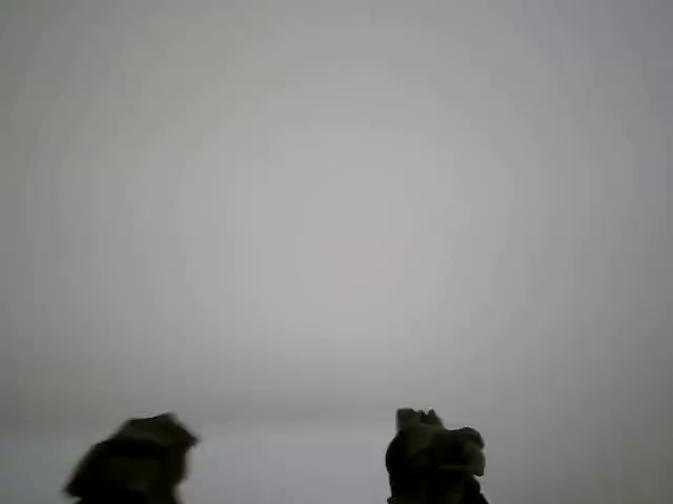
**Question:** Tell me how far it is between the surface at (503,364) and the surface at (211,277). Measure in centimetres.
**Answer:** Approximately 32cm

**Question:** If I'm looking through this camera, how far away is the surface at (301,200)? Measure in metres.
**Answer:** Approximately 0.34m

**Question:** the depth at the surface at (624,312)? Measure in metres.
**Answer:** Approximately 0.39m

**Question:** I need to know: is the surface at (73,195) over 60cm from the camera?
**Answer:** No

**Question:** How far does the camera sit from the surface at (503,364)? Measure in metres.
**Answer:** Approximately 0.39m

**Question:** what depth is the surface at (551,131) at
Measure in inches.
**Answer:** Approximately 14in

